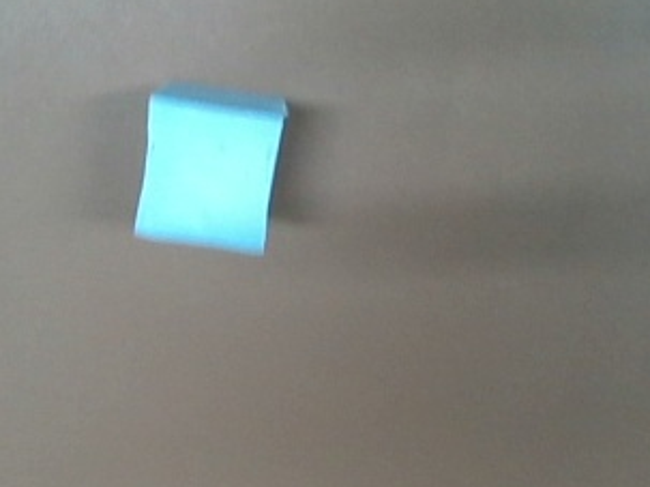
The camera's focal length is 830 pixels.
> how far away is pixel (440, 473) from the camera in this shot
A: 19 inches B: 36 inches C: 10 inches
A
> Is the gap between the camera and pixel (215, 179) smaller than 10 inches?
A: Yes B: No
B
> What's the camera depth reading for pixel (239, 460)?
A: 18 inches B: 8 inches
A
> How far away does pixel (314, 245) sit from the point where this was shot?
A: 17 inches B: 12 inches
A
